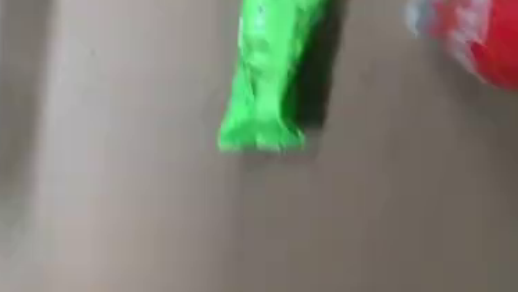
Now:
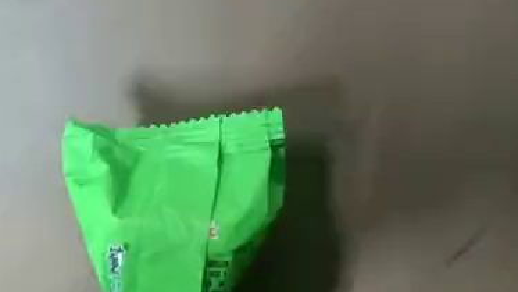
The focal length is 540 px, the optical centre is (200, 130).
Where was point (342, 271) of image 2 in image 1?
[319, 110]
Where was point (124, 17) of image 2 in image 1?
out of view
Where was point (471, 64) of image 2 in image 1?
[378, 4]
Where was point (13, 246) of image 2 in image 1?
[146, 100]
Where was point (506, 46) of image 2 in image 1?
out of view
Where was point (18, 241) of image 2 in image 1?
[150, 96]
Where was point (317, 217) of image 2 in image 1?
[309, 79]
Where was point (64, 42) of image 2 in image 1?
out of view
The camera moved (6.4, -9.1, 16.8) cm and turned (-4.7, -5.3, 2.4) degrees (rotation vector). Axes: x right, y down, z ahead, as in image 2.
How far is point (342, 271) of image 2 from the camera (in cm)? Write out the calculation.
In image 1: (319, 110)
Lens distortion: small
Without the rotation = (319, 110) rotated by (4.7, 5.3, -2.4) degrees = (372, 58)
Disparity in y = 58 - 271 = -213 px
Pixels from centre = 58 - 130 = -72 px
Depth = (focal length × move down - pixels from centre × move ahead) / disparity = (540 × (-9.1) - (-72) × 16.8) / (-213) = (-4914 - (-1209.6)) / (-213) = -3704.4 / (-213) = 17.4 cm
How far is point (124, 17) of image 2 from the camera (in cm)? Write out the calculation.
In image 1: out of view, so can't triangulate
Depth by eye ≈ 15.3 cm
